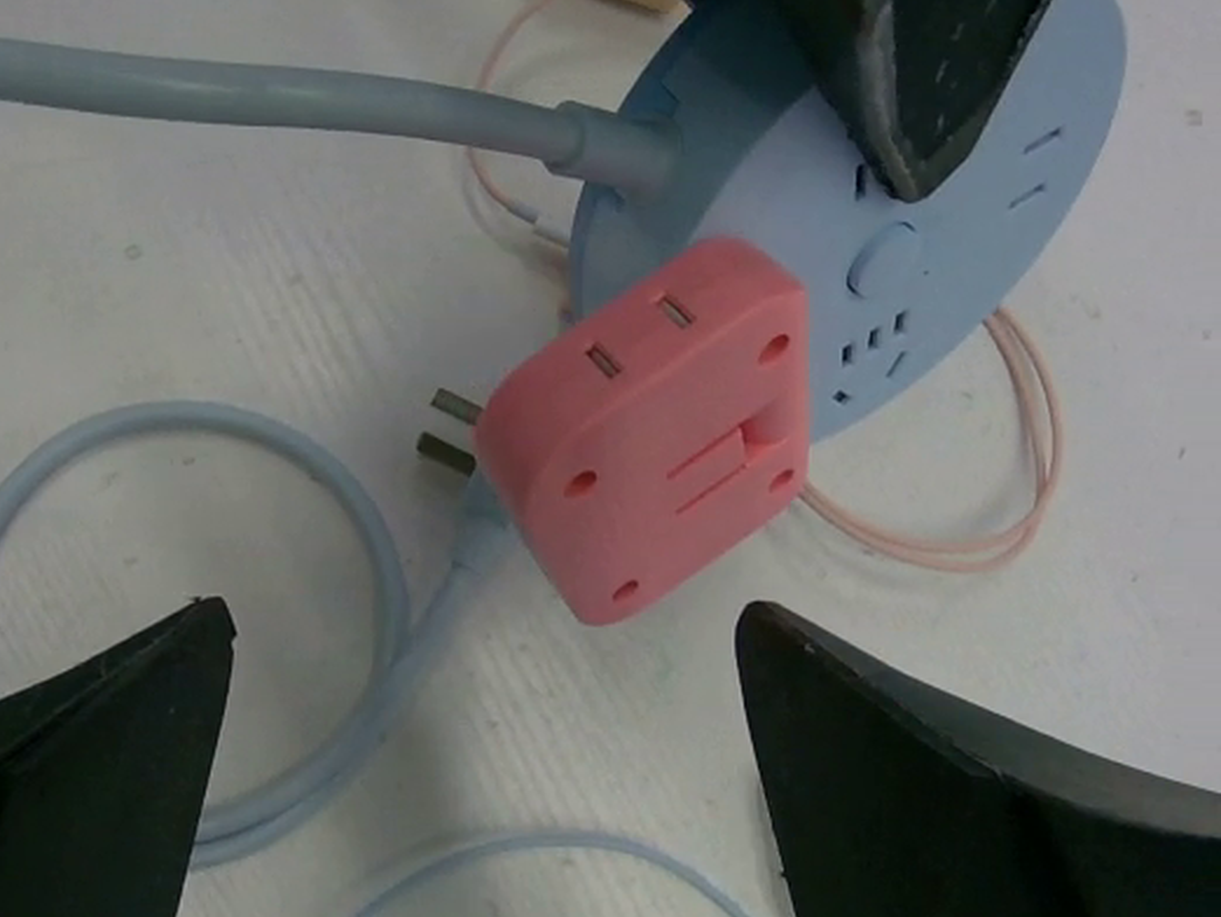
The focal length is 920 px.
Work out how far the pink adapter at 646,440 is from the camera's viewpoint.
14.0 cm or so.
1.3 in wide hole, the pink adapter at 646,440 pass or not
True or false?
False
